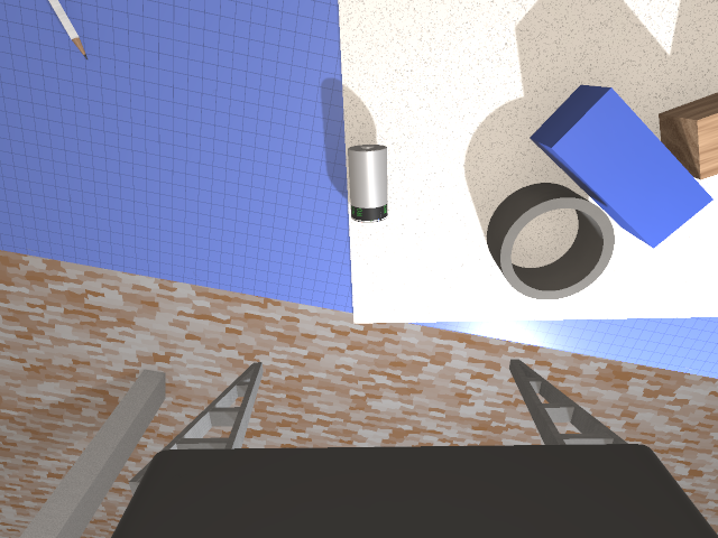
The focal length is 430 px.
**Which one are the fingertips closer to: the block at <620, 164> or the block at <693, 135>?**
block at <620, 164>

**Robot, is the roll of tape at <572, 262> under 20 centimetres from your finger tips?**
no

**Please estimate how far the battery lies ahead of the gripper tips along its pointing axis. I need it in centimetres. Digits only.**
21.3

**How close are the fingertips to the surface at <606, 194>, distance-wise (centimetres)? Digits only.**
26.7

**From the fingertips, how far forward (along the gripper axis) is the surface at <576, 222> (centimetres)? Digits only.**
24.1

